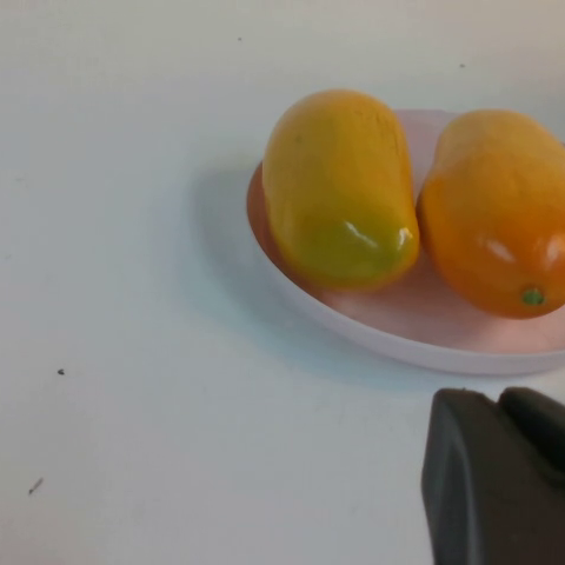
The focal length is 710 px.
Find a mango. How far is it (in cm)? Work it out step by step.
Location: (337, 165)
Opposite edges: (265, 199), (410, 182)
Apparent size = √((410 - 265)² + (199 - 182)²) = 146 px
Real size ≈ 6.1 cm
Distance from the camera = focal length × real size / apparent size = 710 × 6.1 / 146 = 29.7 cm
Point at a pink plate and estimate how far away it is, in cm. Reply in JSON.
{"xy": [414, 323], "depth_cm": 29.4}
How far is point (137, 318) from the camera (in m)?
0.307
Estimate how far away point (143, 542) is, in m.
0.231
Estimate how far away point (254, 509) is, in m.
0.238
